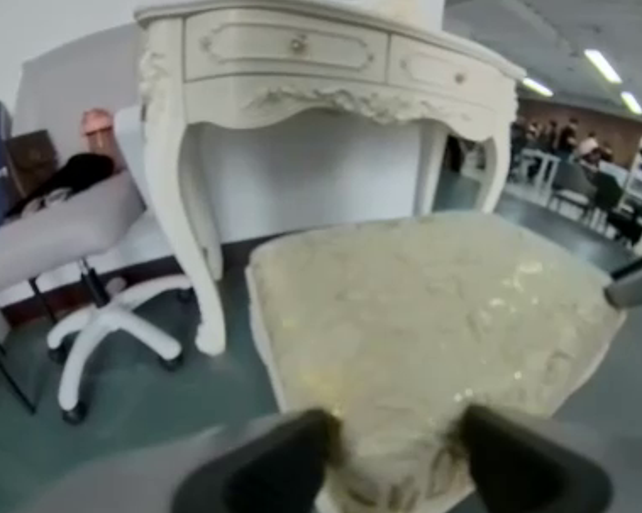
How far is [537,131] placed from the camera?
14.914ft

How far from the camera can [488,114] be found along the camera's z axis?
582 millimetres

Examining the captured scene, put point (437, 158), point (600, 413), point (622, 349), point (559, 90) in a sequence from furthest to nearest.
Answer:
point (559, 90), point (437, 158), point (622, 349), point (600, 413)

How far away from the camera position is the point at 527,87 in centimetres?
436.0

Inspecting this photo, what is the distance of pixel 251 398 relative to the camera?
52.5 cm

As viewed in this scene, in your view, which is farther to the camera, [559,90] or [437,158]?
[559,90]

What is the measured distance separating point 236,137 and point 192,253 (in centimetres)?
49.4

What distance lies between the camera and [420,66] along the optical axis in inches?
19.62

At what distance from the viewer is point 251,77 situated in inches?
16.60

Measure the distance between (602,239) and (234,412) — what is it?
2.643 metres

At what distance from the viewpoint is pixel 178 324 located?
75.8cm

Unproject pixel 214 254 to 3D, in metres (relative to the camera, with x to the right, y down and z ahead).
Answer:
(-0.385, -0.010, 0.935)

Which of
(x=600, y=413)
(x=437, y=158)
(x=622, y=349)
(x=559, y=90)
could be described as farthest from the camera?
(x=559, y=90)

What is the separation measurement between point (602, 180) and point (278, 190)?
10.119 ft

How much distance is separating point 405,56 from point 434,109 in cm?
14.4

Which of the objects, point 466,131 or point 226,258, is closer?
point 466,131

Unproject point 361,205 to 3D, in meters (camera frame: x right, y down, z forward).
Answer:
(0.171, -0.224, 1.102)

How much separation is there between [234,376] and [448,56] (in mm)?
923

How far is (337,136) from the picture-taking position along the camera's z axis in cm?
93.9

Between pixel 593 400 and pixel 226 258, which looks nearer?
pixel 593 400

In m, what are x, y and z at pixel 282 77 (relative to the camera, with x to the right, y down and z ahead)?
(-0.084, -0.327, 0.438)

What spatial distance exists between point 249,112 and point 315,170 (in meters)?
0.546

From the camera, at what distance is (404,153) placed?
1.037 m
